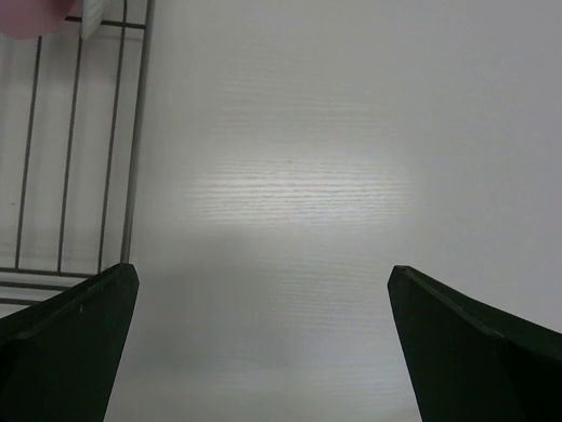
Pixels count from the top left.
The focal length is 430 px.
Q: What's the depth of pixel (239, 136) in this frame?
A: 0.347 meters
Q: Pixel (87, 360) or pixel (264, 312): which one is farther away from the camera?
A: pixel (264, 312)
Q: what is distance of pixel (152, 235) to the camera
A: 0.336 meters
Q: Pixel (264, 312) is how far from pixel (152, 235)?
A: 0.110 meters
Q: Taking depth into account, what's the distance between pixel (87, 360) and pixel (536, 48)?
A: 0.433 meters
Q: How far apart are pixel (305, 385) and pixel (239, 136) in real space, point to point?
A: 0.212 meters
